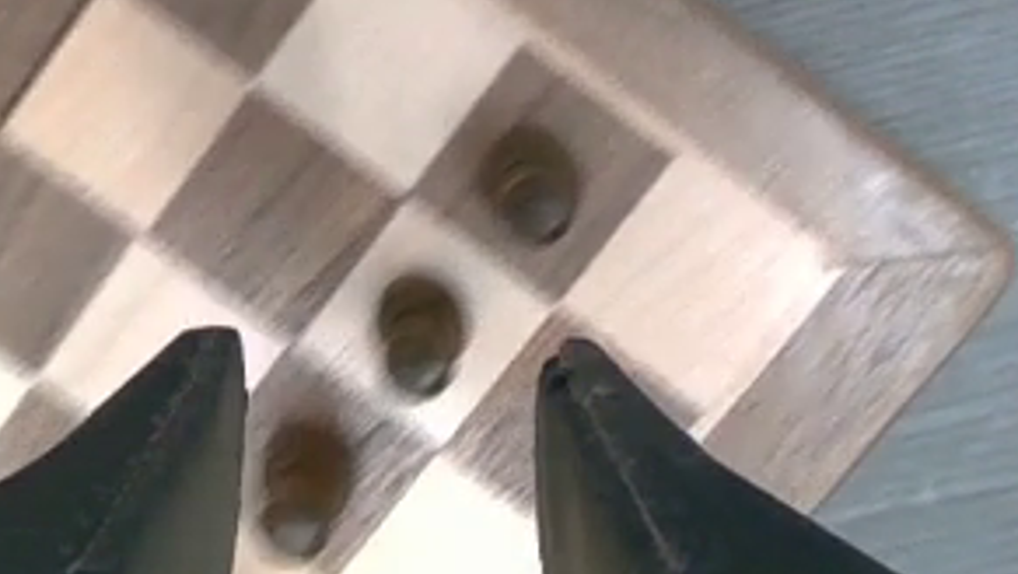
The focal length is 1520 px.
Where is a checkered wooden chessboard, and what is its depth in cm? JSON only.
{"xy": [82, 22], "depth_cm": 23.7}
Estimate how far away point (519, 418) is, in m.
0.24
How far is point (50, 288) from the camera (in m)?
0.24
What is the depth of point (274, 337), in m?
0.24
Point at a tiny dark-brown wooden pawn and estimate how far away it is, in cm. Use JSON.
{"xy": [421, 323], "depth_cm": 23.7}
